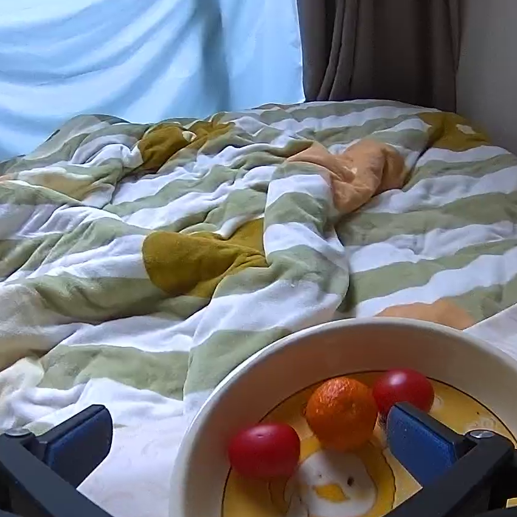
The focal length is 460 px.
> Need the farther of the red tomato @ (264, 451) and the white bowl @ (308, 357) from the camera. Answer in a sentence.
Comparing how far the red tomato @ (264, 451) and the white bowl @ (308, 357) are from the camera, the farther is the white bowl.
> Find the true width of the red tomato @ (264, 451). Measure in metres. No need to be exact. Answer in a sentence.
The true width of the red tomato @ (264, 451) is 0.03 metres.
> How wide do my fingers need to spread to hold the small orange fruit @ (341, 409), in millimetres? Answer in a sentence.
The small orange fruit @ (341, 409) is approximately 34 millimetres in width.
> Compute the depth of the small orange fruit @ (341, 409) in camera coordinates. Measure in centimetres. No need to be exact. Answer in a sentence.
From where the picture was taken, the small orange fruit @ (341, 409) is about 21 centimetres away.
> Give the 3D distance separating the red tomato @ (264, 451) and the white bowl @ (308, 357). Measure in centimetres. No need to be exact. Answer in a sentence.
The estimated distance from the white bowl @ (308, 357) to the red tomato @ (264, 451) is 6 centimetres.
